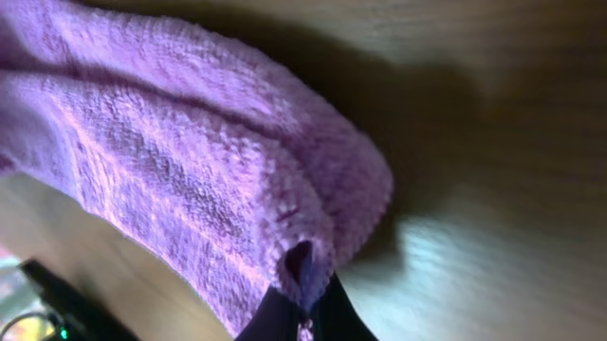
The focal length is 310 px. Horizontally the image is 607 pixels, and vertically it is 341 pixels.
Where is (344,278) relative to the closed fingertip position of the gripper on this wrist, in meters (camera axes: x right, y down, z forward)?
(0.017, 0.007, 0.023)

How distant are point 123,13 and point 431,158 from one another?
0.395ft

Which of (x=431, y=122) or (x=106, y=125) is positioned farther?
(x=106, y=125)

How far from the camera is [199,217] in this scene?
126mm

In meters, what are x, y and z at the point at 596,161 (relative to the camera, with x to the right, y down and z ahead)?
(0.060, -0.002, 0.062)

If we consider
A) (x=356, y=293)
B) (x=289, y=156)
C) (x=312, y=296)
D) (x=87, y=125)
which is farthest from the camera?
(x=87, y=125)

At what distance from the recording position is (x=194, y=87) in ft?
0.347

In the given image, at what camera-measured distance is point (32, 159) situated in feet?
0.663

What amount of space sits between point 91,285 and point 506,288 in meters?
0.413

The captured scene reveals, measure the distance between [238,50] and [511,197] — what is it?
3.28 inches

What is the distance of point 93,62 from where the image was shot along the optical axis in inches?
5.34

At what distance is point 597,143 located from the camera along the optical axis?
0.199 feet

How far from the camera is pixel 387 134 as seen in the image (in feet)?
0.274

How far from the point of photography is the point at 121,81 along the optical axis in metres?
0.131

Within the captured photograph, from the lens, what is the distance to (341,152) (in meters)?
0.087

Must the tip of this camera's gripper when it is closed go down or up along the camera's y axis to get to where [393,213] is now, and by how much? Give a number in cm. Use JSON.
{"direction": "up", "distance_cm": 2.1}

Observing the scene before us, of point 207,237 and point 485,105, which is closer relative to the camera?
point 485,105

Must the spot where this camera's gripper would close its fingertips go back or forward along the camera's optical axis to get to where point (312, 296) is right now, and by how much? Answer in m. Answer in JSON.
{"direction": "back", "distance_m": 0.027}

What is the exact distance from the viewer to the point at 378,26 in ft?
0.238

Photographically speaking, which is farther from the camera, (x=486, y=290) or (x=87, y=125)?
(x=87, y=125)

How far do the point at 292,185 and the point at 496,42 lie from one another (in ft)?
0.190

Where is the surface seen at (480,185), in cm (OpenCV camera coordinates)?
(4.5, 0.4, 7.6)

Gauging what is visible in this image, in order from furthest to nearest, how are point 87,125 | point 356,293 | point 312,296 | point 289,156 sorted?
point 87,125, point 356,293, point 289,156, point 312,296

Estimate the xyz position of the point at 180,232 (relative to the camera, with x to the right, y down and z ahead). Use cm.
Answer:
(-5.5, 2.9, 14.0)

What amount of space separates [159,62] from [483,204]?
11.2cm

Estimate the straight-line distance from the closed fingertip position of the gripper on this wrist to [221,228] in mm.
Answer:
43

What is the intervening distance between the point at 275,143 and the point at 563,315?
0.089m
